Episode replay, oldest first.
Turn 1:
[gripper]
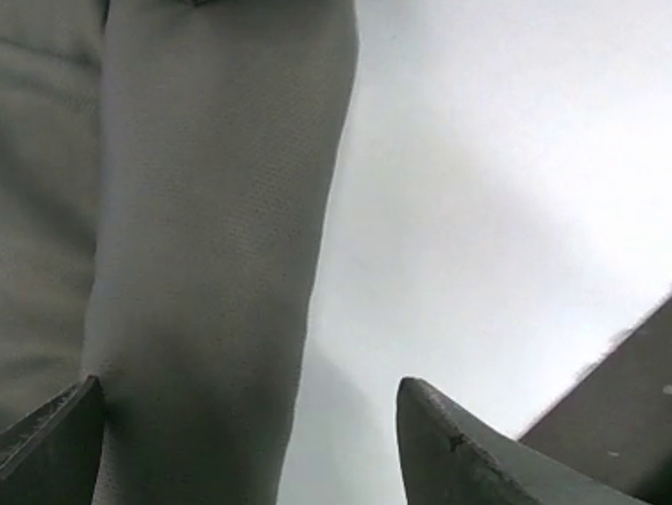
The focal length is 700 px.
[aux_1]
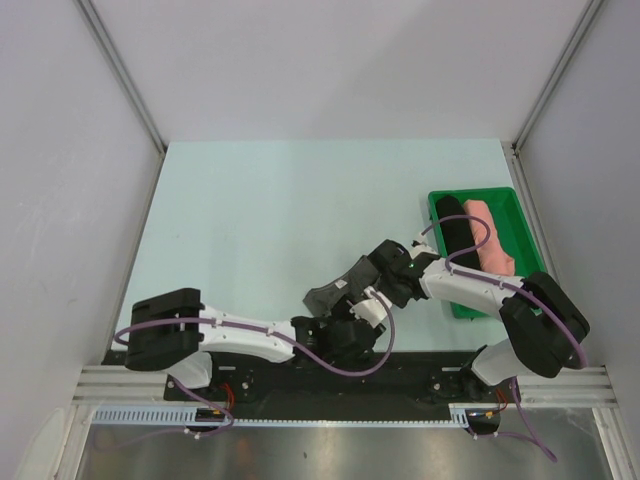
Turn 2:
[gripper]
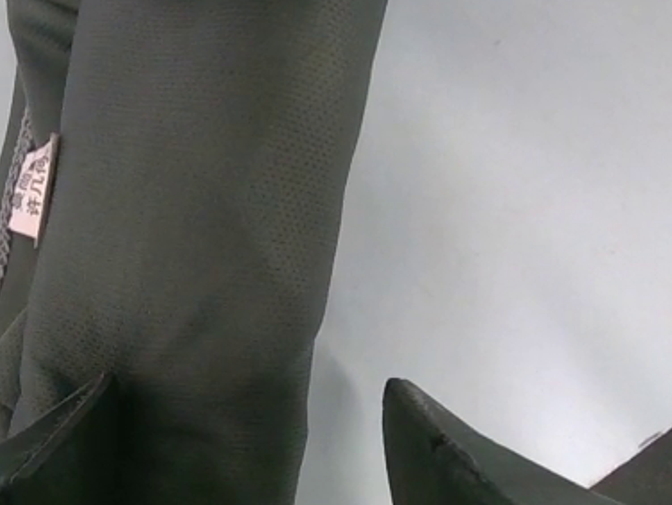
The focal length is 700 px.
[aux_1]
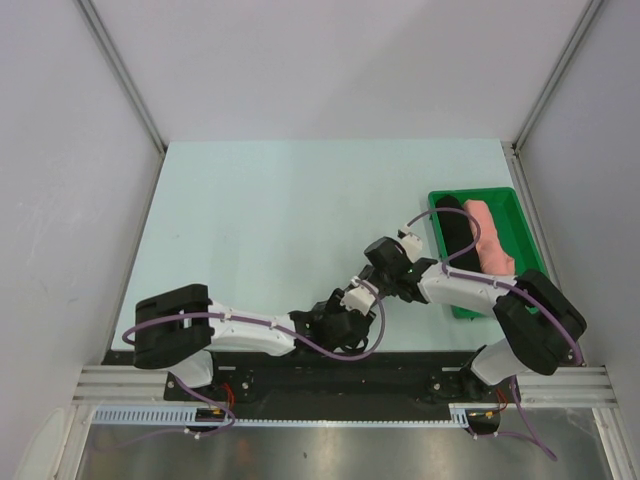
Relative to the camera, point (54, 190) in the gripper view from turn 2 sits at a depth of 15.6 cm.
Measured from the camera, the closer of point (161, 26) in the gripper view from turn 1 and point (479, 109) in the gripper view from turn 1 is point (161, 26) in the gripper view from turn 1.
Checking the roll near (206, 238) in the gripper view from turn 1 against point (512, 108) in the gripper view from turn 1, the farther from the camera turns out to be point (512, 108) in the gripper view from turn 1.
